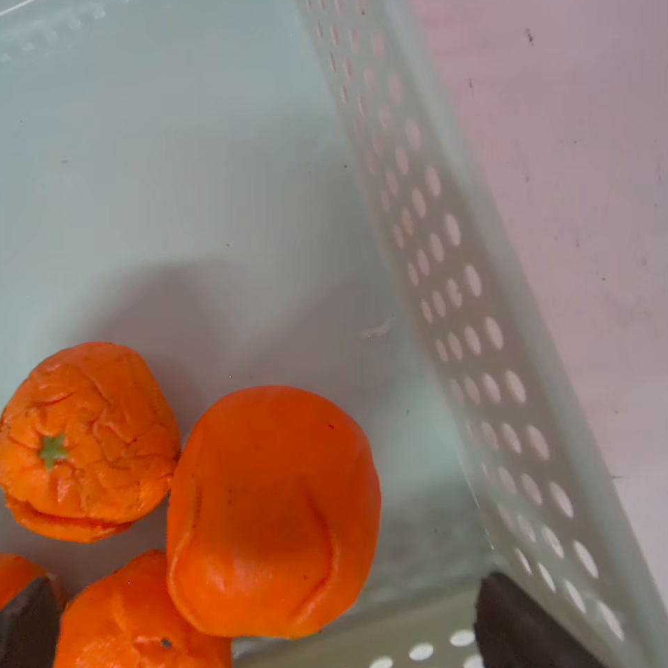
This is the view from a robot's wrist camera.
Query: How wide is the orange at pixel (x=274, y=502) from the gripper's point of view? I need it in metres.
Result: 0.063 metres.
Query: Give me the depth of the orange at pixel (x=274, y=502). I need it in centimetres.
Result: 13.1 centimetres.
